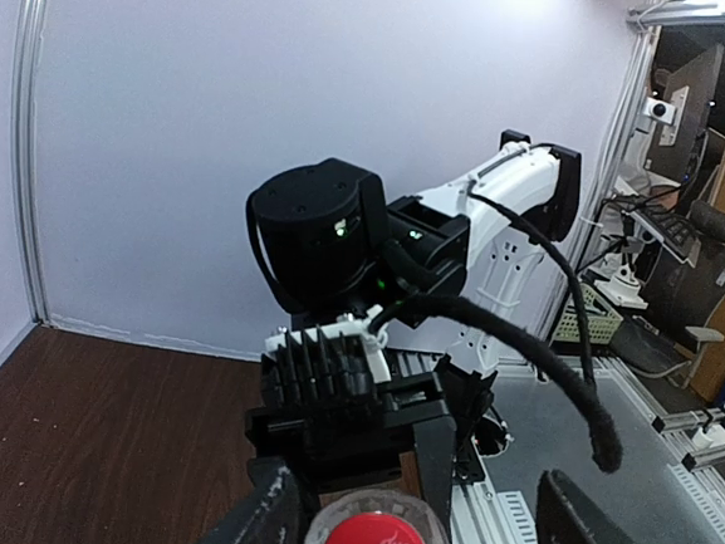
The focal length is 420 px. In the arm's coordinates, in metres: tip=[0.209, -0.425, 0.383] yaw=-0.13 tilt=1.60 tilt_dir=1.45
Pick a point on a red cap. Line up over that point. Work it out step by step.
Red cap: at (370, 537)
Going straight down, the gripper lands at: (400, 542)
Error right in the picture ≈ -0.008 m
Error up in the picture ≈ 0.003 m
Picture right, in the arm's axes = (cos(yaw), sin(yaw)) = (cos(-0.13), sin(-0.13)) = (0.992, -0.130)
Picture up, in the arm's axes = (-sin(yaw), cos(yaw)) = (0.130, 0.992)
Move = error right × picture right + error up × picture up = -0.008 × (0.992, -0.130) + 0.003 × (0.130, 0.992) = (-0.008, 0.004) m
Target = tip + move = (0.209, -0.425) + (-0.008, 0.004) = (0.201, -0.421) m
Length of the move = √((-0.008)² + 0.004²) = 0.009 m
Lined up to begin with (within 0.02 m)? 0.009 < 0.02, so yes
